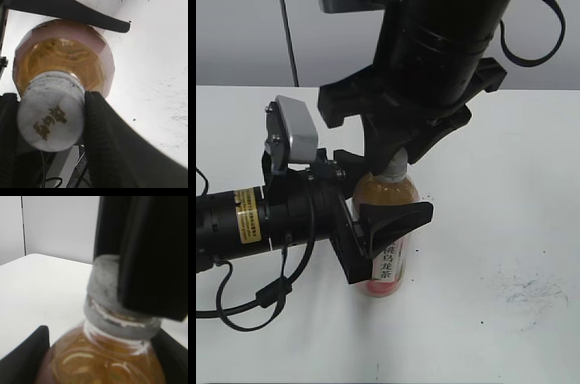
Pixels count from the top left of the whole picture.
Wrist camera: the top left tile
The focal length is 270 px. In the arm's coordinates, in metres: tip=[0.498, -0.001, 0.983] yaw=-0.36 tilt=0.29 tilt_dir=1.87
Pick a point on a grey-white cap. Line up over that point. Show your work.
Grey-white cap: at (50, 111)
Spot straight below the gripper: (52, 113)
Error right in the image ≈ 0.000 m
Error up in the image ≈ 0.005 m
Image right, in the arm's axes = (cos(yaw), sin(yaw)) = (cos(-0.36), sin(-0.36)) = (0.936, -0.352)
Image up, in the arm's axes = (-sin(yaw), cos(yaw)) = (0.352, 0.936)
Move = error right × image right + error up × image up = 0.000 × (0.936, -0.352) + 0.005 × (0.352, 0.936) = (0.002, 0.005) m
Target = tip + move = (0.498, -0.001) + (0.002, 0.005) = (0.500, 0.004) m
Distance to move = √(0.002² + 0.005²) = 0.005 m
Already lined up (within 0.02 m)? 0.005 < 0.02, so yes
